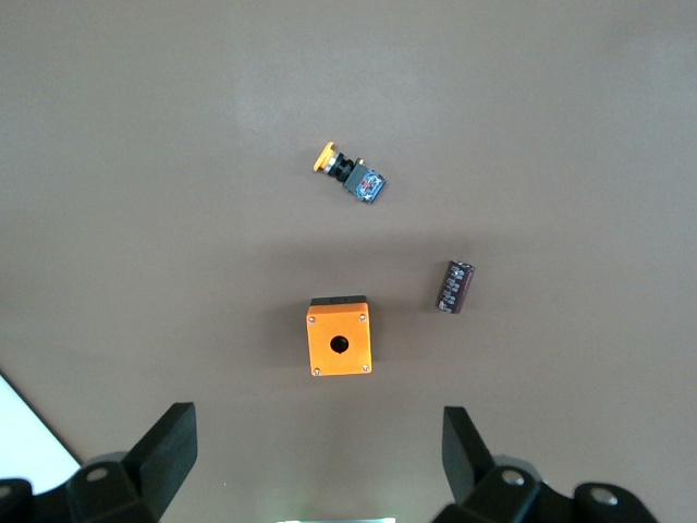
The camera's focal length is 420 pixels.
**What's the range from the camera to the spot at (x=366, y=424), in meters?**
Roughly 0.591 meters

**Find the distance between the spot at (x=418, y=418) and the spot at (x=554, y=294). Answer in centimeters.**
Roughly 25.0 centimeters

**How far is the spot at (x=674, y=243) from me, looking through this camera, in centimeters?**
Roughly 53.1 centimeters

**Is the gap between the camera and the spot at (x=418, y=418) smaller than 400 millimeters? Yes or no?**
No

